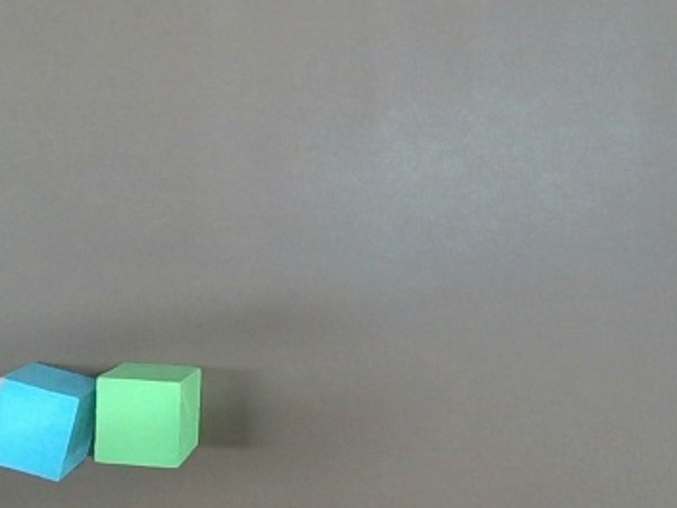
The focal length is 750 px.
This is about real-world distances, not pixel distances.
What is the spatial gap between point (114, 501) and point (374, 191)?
1.029 feet

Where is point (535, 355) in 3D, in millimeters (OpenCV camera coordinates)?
(151, 77, 568)

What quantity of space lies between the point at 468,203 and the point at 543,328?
111 millimetres

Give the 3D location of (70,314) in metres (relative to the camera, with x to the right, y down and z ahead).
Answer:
(-0.207, 0.047, 0.573)

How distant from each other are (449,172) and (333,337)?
15.3cm

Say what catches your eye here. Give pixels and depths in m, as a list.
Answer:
- light blue block (39, 424): 0.514 m

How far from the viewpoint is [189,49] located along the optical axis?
1.858 ft

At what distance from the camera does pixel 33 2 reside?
0.567 meters

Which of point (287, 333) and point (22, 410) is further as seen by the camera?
point (287, 333)

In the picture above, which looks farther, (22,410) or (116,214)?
(116,214)

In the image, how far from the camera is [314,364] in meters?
0.571

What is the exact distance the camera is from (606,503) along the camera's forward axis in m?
0.570

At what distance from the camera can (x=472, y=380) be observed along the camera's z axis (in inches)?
22.39

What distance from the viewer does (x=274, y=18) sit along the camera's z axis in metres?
0.564

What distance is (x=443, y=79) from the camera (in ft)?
1.849

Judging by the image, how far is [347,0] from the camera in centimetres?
56.3

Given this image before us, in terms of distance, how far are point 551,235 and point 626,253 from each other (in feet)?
0.193
